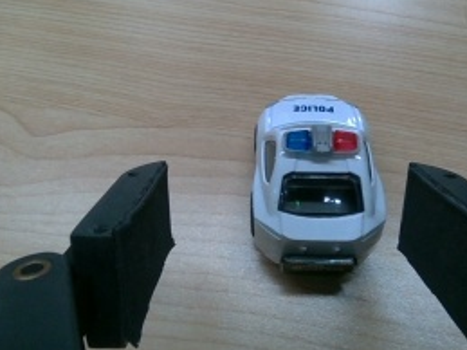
Q1. The small white toy police car at x=318, y=201 less wide than 2.5 cm? (yes/no)
A1. no

Q2. At what distance from the camera does the small white toy police car at x=318, y=201 appear (cm)?
A2. approx. 11.3 cm

